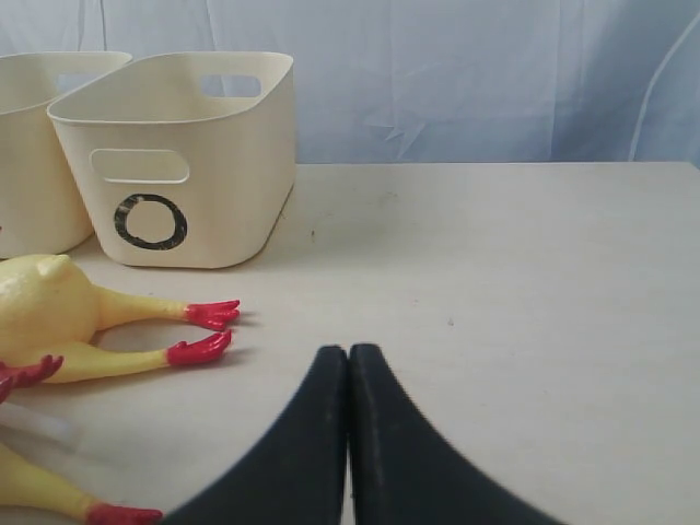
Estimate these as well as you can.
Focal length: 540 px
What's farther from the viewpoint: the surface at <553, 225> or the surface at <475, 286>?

the surface at <553, 225>

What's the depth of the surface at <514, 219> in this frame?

22.0 inches

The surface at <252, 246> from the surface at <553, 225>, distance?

11.8 inches

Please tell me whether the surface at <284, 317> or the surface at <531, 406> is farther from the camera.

the surface at <284, 317>

